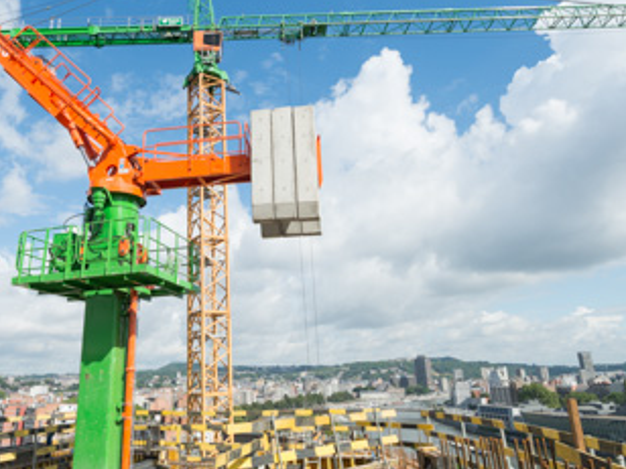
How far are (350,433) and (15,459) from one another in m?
11.7

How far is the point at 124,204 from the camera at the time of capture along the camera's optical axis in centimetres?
1226

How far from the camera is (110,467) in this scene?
10.9 meters

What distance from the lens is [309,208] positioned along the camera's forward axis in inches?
440

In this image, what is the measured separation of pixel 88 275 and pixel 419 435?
14339 mm

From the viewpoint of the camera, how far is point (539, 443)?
6933mm

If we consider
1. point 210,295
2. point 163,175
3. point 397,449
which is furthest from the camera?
point 210,295

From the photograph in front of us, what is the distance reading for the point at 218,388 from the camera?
37087 millimetres

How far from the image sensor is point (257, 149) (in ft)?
36.8

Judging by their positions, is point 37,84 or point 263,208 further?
point 37,84

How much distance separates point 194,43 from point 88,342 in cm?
3538

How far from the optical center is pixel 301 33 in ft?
158

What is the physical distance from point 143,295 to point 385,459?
30.8 feet

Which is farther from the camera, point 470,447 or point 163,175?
point 163,175

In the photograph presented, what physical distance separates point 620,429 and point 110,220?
84.1m

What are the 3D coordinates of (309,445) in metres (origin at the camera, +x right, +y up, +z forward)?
(-0.27, -6.96, 16.22)

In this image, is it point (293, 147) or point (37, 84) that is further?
point (37, 84)

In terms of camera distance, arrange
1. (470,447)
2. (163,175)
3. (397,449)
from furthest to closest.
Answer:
(397,449)
(163,175)
(470,447)

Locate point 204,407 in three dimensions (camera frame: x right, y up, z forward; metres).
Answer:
(-8.51, -13.00, 35.88)

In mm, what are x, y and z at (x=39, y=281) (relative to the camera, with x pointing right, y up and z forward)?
(-6754, -1139, 11057)

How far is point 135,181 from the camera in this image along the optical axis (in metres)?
12.6

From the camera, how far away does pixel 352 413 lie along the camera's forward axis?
17327 mm

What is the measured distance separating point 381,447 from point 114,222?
11782 millimetres
